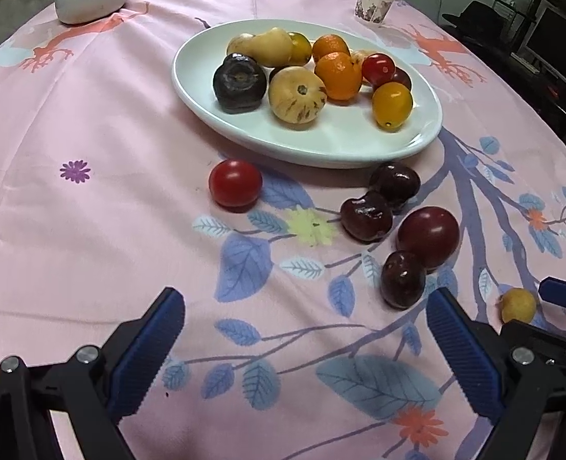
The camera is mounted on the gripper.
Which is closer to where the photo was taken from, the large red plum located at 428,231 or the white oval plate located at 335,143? the large red plum
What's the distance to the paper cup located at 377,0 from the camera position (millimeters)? 413 mm
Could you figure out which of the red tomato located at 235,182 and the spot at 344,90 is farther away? the spot at 344,90
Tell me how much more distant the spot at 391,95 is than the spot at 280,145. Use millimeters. 52 mm
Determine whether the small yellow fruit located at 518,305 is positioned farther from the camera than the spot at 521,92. no
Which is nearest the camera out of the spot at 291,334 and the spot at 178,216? the spot at 291,334
